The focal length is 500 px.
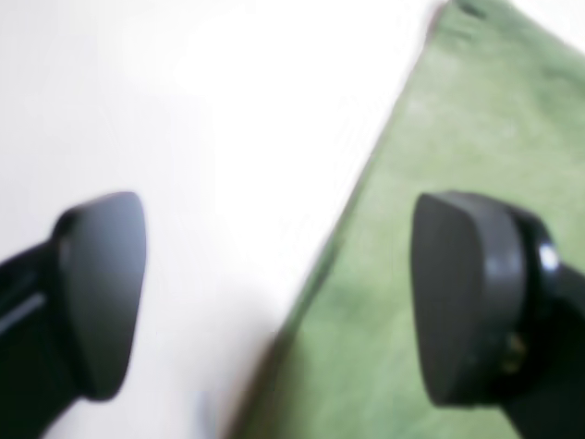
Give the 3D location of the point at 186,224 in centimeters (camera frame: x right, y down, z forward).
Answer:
(-4.0, 0.2, 18.9)

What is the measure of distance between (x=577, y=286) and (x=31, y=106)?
0.19m

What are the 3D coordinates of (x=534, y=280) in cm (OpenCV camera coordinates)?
(3.7, 0.9, 7.6)

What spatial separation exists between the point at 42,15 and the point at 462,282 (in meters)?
0.20

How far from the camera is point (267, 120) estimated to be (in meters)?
0.20

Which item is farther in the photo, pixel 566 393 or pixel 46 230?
pixel 46 230

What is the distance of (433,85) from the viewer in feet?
0.70

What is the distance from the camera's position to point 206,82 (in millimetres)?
205

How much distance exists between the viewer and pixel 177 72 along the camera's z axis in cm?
20.5

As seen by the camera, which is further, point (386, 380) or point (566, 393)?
point (386, 380)

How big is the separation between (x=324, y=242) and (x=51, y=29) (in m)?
0.14

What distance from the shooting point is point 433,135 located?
208 mm

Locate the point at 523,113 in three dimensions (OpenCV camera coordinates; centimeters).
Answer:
(9.6, -4.4, 21.5)

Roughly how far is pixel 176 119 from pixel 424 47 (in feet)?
0.35

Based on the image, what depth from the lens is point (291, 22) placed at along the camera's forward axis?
0.707 feet

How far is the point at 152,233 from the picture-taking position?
187 mm

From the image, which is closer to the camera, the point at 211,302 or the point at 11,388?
the point at 11,388

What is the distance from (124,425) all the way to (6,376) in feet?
0.38

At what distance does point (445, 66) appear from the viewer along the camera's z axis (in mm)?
217

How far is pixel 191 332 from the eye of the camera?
0.586ft
